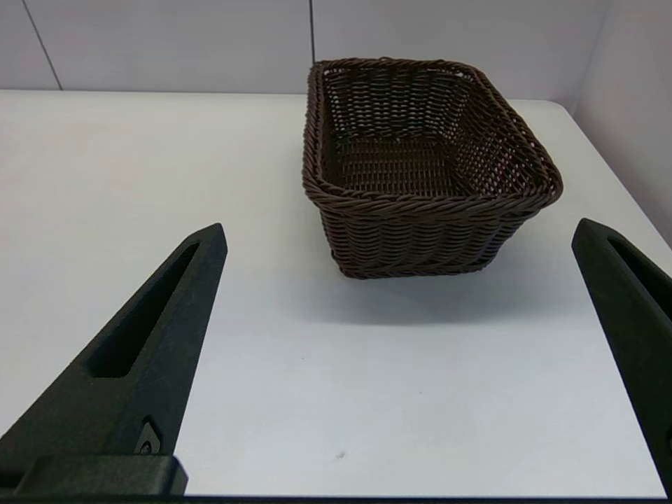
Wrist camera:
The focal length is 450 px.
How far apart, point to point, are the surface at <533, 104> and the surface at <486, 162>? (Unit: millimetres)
318 mm

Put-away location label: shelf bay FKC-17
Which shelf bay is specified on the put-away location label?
Shelf bay FKC-17

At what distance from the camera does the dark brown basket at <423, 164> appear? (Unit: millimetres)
531 mm

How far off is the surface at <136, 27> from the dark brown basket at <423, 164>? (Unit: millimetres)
472 mm

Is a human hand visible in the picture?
No, there is no human hand visible in the picture.

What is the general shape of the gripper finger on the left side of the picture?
Elongated and tapering towards the tip

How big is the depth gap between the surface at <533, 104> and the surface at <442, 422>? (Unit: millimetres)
397 mm

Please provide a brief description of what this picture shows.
The picture shows an empty, dark brown woven basket on a white surface, with two dark gripper fingers visible at the left and right edges.

